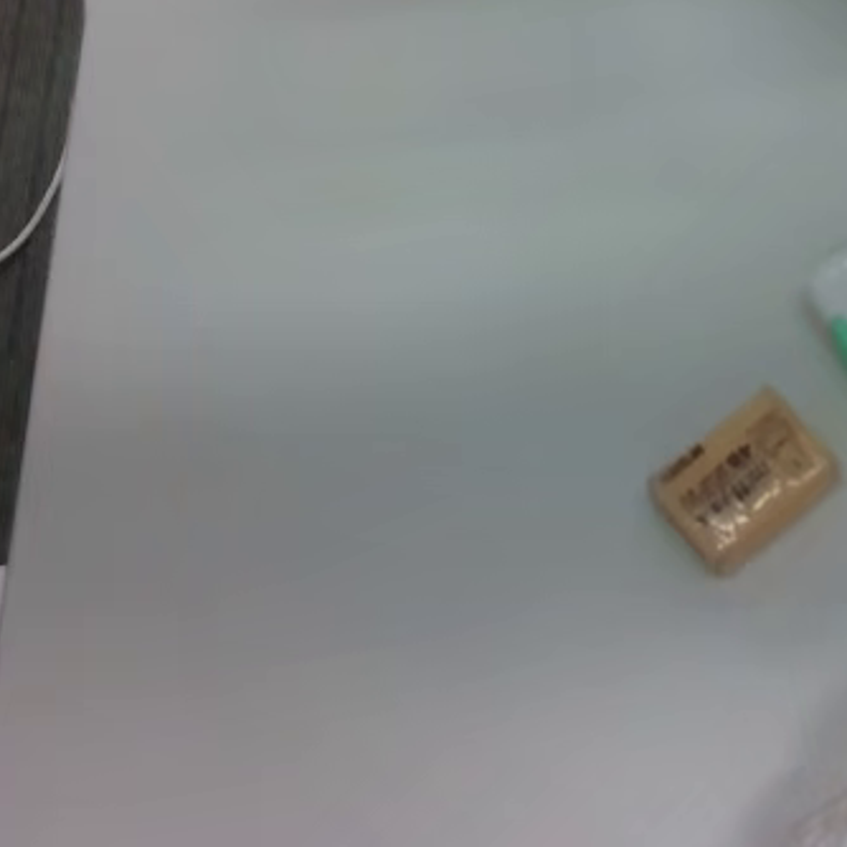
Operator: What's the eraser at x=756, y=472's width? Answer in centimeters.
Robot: 3.1cm.
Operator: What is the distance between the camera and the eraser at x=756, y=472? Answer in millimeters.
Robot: 298mm.
